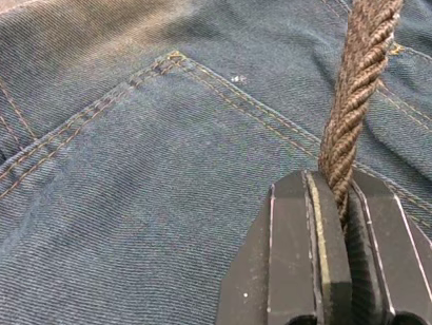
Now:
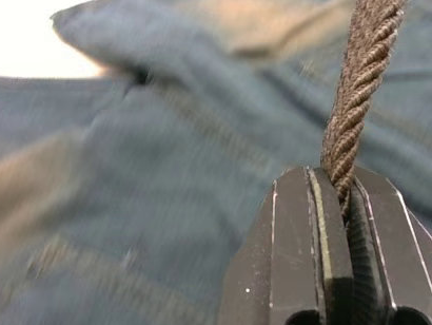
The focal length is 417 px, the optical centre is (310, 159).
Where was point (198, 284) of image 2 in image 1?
[297, 106]
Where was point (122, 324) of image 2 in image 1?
[230, 121]
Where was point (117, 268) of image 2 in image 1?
[228, 80]
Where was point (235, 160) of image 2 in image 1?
[341, 15]
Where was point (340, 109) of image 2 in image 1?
on the gripper
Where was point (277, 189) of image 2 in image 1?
on the gripper
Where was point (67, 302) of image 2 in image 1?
[186, 96]
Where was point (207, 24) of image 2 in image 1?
out of view
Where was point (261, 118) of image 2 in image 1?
out of view
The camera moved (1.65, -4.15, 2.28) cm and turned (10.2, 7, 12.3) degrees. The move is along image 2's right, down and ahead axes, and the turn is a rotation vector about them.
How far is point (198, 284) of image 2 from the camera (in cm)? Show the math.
Same point in image 1: (297, 106)
Lens distortion: small
With the camera's turn undone = (297, 106) rotated by (-10.2, -7, -12.3) degrees = (243, 189)
Shift in y = 189 - 284 = -95 px
Pixels from centre = 189 - 159 = 30 px
Depth = (focal length * move down - pixels from centre * move ahead) / shift = (417 * (-4.15) - 30 * 2.28) / (-95) = (-1730.55 - 68.4) / (-95) = -1798.95 / (-95) = 18.9 cm
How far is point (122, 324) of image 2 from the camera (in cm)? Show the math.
Same point in image 1: (230, 121)
Lens distortion: small
With the camera's turn undone = (230, 121) rotated by (-10.2, -7, -12.3) degrees = (177, 219)
Shift in y = 219 - 324 = -105 px
Pixels from centre = 219 - 159 = 60 px
Depth = (focal length * move down - pixels from centre * move ahead) / shift = (417 * (-4.15) - 60 * 2.28) / (-105) = (-1730.55 - 136.8) / (-105) = -1867.35 / (-105) = 17.8 cm
